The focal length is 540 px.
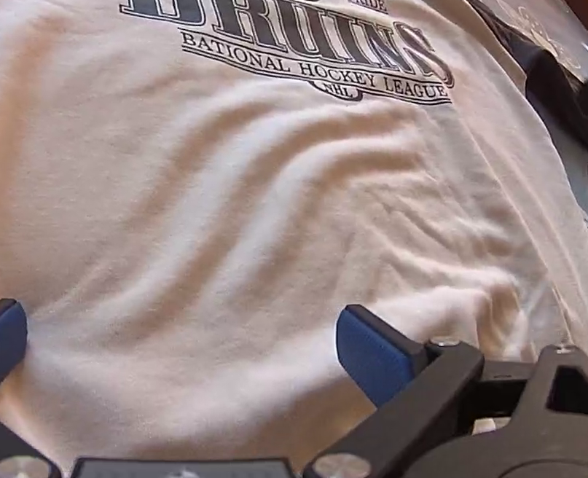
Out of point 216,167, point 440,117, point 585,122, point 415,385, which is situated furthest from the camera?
point 585,122

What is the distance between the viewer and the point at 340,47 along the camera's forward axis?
1.019ft

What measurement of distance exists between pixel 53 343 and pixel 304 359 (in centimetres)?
8.5

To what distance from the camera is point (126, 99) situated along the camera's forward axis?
8.00 inches

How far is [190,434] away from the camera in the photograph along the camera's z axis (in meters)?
0.150

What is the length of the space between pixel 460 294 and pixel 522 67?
0.902 feet

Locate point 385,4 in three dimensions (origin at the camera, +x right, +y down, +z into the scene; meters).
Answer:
(0.073, -0.170, 0.374)

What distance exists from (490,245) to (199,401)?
7.70 inches

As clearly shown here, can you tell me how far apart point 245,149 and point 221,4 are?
103 mm

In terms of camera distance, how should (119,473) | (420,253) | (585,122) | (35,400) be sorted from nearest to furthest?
(119,473)
(35,400)
(420,253)
(585,122)

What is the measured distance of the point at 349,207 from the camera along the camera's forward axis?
0.781 feet

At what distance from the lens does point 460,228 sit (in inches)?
11.09

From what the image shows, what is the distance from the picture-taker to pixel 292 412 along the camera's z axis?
0.172 meters

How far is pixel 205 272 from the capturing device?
18.5 cm

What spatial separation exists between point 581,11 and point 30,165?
1.012 metres

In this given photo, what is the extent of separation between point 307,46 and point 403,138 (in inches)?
2.93

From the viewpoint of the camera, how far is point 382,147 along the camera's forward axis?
274 mm

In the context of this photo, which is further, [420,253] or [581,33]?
[581,33]

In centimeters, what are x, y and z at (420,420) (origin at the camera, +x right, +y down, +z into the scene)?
(1.9, 2.6, 7.5)

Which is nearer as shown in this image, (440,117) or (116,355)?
(116,355)

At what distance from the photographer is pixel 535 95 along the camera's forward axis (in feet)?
1.481

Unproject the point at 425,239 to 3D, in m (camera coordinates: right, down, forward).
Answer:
(0.064, 0.001, 0.259)

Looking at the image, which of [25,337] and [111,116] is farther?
[111,116]
